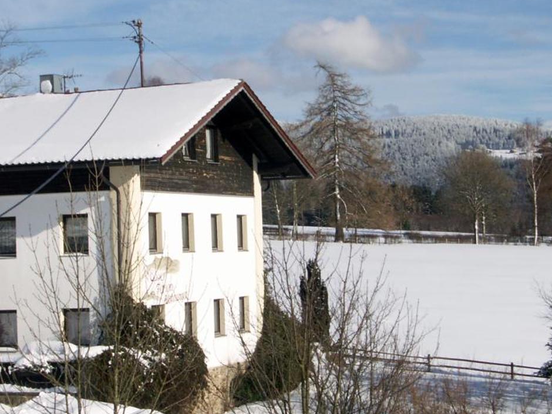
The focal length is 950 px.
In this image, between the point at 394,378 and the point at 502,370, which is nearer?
the point at 394,378

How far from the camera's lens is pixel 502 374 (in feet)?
89.4

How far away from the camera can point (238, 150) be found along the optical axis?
31796mm

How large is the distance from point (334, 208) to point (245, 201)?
34.4 m

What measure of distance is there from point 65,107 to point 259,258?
27.2ft

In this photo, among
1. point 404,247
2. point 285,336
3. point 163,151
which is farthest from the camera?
point 404,247

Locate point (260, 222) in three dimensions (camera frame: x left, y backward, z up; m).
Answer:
(0.53, -31.74, -0.51)

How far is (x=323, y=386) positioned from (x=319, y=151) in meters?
58.3

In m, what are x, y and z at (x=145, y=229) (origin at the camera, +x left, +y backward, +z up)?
(3.58, -25.95, -0.63)

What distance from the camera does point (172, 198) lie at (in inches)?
1078

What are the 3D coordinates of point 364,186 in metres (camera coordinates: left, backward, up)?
(-6.27, -67.07, 1.46)

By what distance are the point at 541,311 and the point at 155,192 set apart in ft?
90.3

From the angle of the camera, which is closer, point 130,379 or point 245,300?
point 130,379

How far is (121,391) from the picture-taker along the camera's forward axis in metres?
13.1

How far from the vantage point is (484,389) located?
30.9 meters

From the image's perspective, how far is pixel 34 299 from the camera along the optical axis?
2592 centimetres

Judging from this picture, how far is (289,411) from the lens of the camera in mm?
9932

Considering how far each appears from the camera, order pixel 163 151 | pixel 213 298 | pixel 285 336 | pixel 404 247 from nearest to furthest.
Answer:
pixel 285 336
pixel 163 151
pixel 213 298
pixel 404 247

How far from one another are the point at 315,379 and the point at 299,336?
50cm

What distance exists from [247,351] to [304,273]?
1.50 m

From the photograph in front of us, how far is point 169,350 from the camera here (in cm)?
2302

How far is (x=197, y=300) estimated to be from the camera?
2849 centimetres

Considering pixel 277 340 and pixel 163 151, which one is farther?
pixel 163 151
